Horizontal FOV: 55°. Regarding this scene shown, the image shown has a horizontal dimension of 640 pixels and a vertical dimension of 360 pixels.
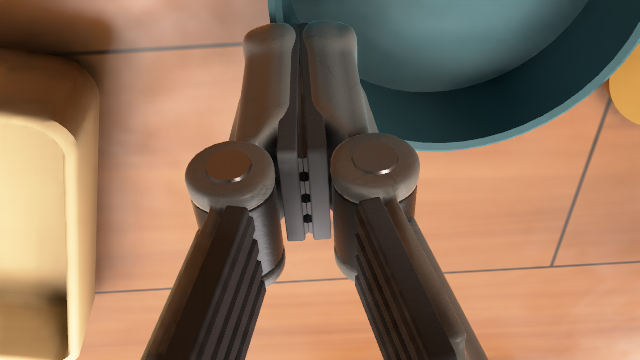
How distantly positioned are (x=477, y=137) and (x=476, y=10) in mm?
34

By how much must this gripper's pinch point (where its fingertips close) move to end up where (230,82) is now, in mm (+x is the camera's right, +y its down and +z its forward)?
(-22, -11, 43)

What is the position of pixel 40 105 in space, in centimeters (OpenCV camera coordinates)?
(-6.9, -1.8, 15.1)

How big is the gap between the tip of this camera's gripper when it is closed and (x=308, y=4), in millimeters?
37

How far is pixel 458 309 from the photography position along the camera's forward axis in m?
0.090

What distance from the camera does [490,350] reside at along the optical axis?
0.950 ft

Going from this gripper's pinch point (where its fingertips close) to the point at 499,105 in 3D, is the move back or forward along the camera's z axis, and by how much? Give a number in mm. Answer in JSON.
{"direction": "forward", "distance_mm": 34}

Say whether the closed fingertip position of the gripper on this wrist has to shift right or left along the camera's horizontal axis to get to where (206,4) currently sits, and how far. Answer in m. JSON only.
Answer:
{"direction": "left", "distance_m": 0.026}

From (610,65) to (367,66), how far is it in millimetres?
62

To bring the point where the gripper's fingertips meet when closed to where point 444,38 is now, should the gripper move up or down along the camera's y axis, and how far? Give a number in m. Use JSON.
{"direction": "up", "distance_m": 0.022}

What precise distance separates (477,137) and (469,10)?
3.4 centimetres

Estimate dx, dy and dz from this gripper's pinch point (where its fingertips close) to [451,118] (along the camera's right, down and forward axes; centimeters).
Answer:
(4.0, 0.0, 3.5)

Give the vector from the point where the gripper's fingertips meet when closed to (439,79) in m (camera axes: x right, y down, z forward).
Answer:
(0.038, -0.012, 0.042)

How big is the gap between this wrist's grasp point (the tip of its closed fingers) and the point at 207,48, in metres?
0.049

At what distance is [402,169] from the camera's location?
0.327ft

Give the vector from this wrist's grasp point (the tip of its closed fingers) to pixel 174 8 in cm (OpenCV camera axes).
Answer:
(-3.5, -2.8, 2.6)

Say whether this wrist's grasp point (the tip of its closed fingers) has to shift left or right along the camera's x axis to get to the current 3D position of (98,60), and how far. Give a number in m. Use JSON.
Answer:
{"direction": "left", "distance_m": 0.058}

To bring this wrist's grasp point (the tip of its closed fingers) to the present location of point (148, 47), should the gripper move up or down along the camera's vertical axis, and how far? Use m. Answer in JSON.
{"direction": "up", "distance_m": 0.020}

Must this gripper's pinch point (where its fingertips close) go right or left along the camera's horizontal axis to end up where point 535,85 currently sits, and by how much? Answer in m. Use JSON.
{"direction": "right", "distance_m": 0.062}

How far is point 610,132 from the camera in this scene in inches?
7.78
